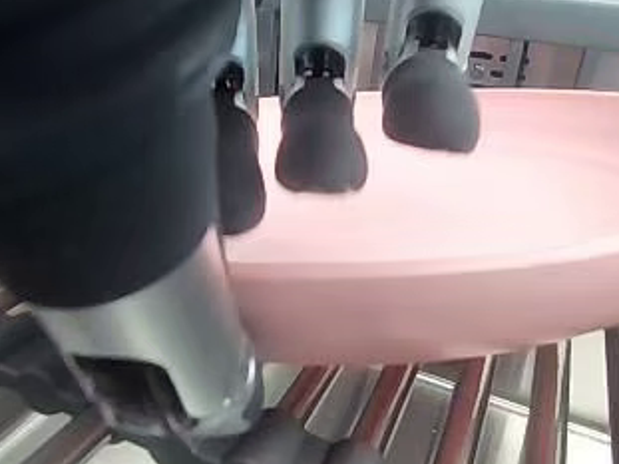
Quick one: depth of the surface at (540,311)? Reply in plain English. Roughly 88 millimetres.
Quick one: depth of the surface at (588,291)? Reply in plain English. Roughly 88 millimetres.
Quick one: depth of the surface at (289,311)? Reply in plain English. Roughly 84 millimetres.
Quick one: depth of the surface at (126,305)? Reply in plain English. Roughly 64 millimetres.
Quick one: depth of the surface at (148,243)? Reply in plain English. Roughly 59 millimetres.
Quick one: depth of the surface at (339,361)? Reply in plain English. Roughly 92 millimetres.
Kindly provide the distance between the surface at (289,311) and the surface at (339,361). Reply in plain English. They're about 14 millimetres apart.
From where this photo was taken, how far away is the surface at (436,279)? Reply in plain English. Looks like 80 millimetres.
